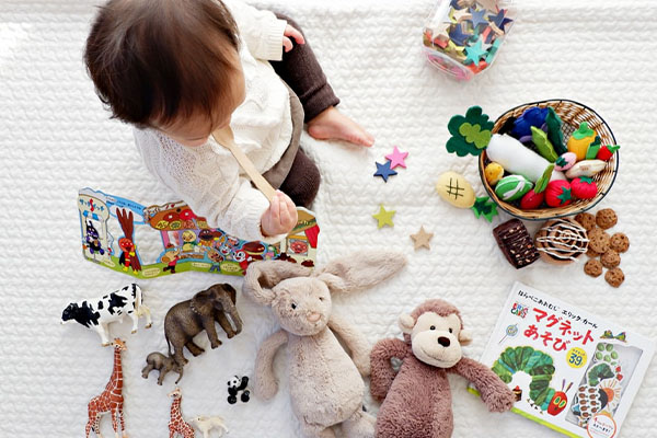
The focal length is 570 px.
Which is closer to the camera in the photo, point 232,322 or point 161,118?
point 161,118

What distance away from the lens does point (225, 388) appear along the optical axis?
101 cm

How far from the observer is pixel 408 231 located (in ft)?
3.41

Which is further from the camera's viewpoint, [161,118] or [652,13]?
[652,13]

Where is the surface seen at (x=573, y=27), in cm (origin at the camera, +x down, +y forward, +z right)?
(-35, 106, 45)

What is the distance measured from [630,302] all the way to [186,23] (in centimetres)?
87

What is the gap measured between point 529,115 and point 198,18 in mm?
596

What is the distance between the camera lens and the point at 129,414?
101 cm

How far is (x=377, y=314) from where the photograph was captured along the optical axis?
1021 millimetres

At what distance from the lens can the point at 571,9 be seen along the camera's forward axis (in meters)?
1.05

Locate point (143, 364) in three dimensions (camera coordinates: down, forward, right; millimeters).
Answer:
(256, 1015, -326)

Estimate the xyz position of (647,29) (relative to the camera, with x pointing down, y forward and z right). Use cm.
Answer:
(-35, 105, 59)

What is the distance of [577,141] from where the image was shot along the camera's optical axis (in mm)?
958

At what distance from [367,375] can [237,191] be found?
1.32ft

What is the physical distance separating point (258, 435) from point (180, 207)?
0.42 metres

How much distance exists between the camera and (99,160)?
106cm

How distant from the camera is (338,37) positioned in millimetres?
1084

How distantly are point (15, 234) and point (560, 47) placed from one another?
1057 millimetres

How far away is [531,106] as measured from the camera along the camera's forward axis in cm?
98

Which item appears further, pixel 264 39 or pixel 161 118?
pixel 264 39

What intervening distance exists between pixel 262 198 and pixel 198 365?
36cm
